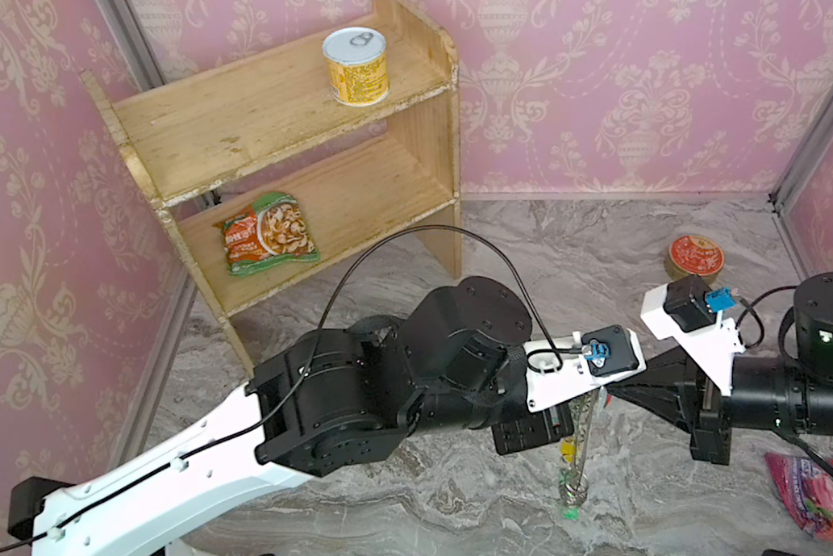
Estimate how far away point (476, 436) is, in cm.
91.0
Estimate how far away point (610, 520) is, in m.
0.83
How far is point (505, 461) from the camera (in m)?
0.89
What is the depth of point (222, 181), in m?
0.67
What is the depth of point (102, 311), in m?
0.93
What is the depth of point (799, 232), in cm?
122.8
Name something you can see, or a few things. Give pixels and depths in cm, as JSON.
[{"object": "yellow tin can", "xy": [356, 56], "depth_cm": 70.7}, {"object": "wooden two-tier shelf", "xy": [206, 147], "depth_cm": 69.3}, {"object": "orange green snack packet", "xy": [273, 230], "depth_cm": 87.2}]
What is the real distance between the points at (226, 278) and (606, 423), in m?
0.60
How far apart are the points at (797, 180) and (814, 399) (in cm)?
90.2
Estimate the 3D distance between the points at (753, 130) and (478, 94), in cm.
53.5
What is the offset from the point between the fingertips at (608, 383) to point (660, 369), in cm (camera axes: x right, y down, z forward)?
3.2, -2.1, -4.3
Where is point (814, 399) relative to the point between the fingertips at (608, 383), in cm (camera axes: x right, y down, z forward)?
12.4, -1.2, -10.5
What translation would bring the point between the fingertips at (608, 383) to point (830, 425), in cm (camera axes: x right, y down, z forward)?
13.5, 0.7, -10.7
